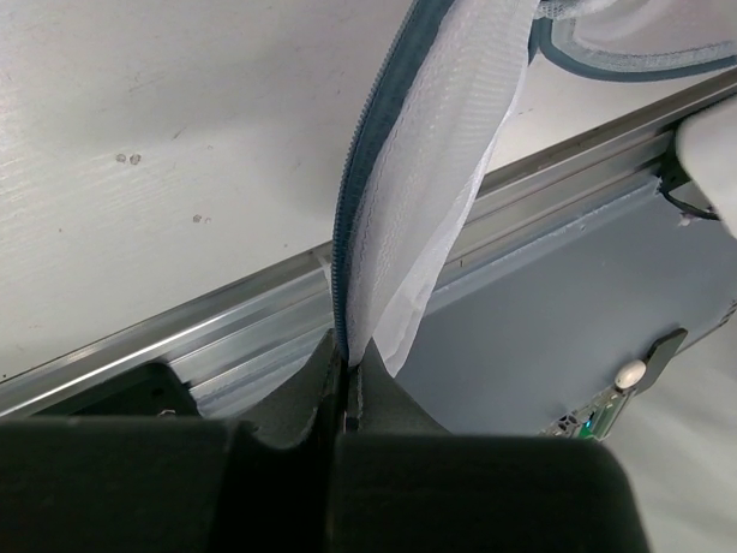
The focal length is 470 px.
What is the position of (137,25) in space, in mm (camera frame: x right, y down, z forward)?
(-81, -88, 165)

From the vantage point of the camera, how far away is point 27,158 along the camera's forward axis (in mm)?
173

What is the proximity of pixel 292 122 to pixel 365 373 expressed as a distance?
0.147 meters

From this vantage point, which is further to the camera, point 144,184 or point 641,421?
point 641,421

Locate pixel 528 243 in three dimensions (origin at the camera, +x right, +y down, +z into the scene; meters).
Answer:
(0.126, -0.026, 0.367)

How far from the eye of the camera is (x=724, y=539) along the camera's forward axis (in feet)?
3.667

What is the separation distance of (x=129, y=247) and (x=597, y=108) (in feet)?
0.969

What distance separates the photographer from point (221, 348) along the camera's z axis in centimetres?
27.8

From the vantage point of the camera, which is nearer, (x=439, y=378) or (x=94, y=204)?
(x=94, y=204)

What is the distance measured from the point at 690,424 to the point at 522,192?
109.8 centimetres

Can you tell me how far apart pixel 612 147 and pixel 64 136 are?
1.117 feet

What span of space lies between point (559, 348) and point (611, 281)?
9.5cm

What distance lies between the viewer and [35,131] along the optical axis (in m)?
0.170

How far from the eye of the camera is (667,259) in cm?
52.8

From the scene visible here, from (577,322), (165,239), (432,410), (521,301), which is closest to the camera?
(165,239)

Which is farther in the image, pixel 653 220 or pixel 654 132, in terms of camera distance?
pixel 653 220

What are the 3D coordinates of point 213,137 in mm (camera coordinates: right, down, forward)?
(-67, -59, 202)

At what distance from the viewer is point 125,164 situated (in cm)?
19.1

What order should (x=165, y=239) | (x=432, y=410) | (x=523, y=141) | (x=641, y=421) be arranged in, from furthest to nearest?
1. (x=641, y=421)
2. (x=432, y=410)
3. (x=523, y=141)
4. (x=165, y=239)

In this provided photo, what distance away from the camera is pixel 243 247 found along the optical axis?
0.801 ft

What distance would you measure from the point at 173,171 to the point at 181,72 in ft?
0.136

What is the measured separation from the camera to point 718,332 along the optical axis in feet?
3.109

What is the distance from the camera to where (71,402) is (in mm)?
248
